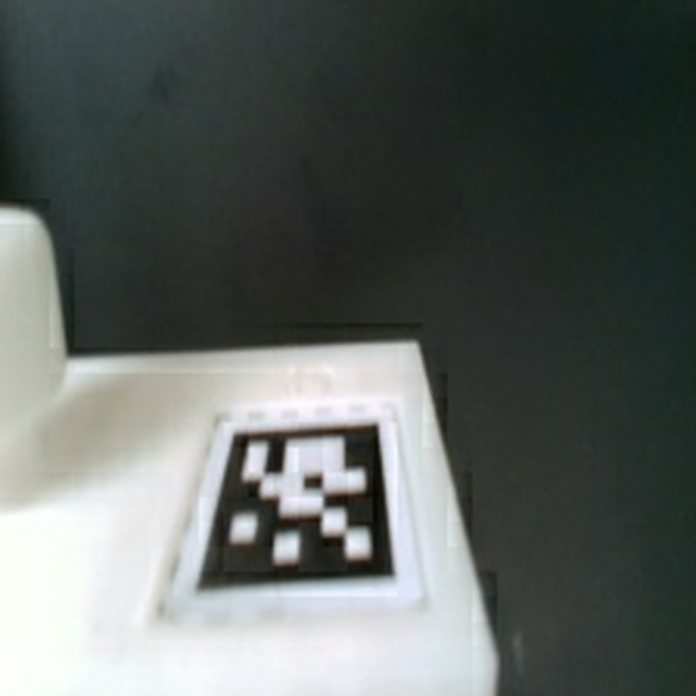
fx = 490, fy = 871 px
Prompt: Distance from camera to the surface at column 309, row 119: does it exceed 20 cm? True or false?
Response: false

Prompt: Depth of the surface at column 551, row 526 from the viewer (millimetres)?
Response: approximately 129 mm

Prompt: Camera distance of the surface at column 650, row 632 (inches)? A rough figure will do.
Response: approximately 5 in

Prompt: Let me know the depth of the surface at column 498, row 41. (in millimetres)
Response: approximately 112 mm

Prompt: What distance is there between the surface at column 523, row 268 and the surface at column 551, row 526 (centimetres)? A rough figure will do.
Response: approximately 4 cm

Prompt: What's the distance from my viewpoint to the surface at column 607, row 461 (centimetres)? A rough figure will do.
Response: approximately 12 cm

